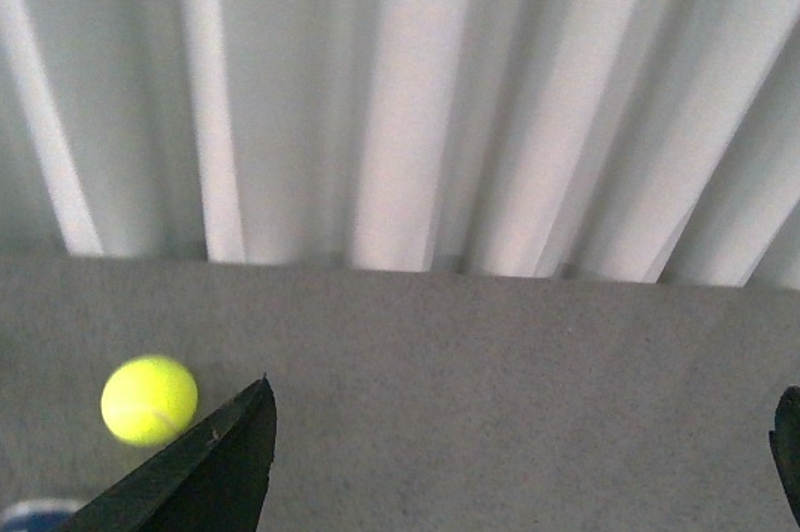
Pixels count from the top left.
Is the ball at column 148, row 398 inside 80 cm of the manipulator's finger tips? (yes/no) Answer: yes
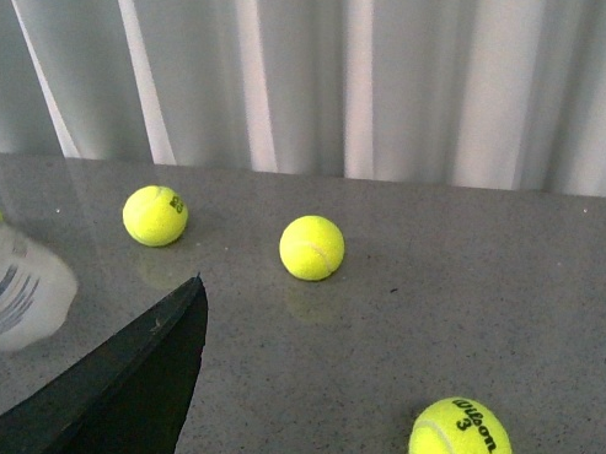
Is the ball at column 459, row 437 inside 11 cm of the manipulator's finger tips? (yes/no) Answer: no
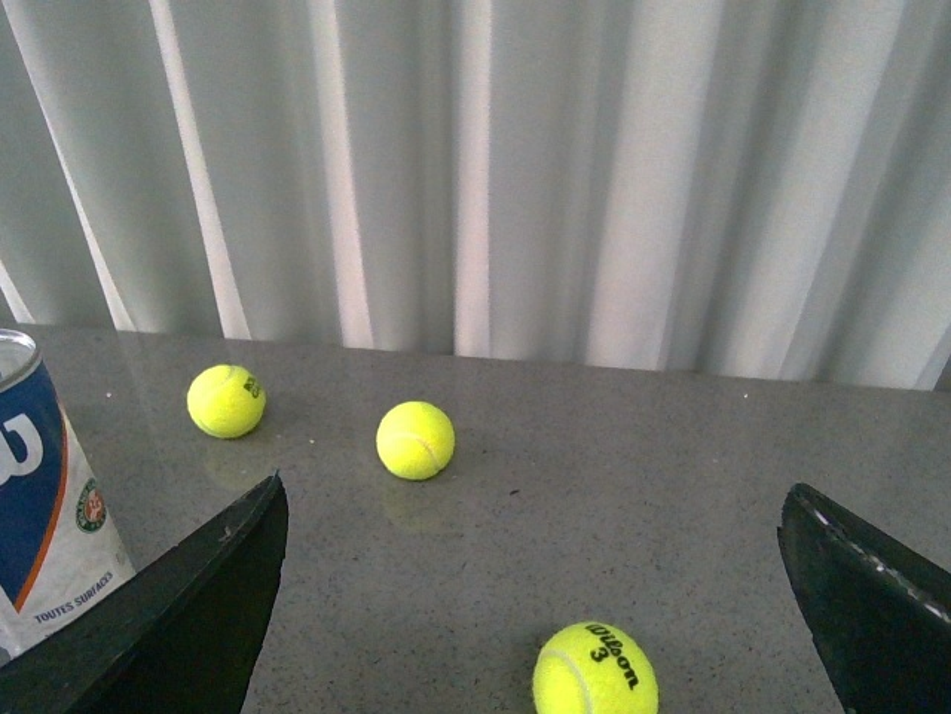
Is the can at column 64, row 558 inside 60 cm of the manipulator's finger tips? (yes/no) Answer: yes
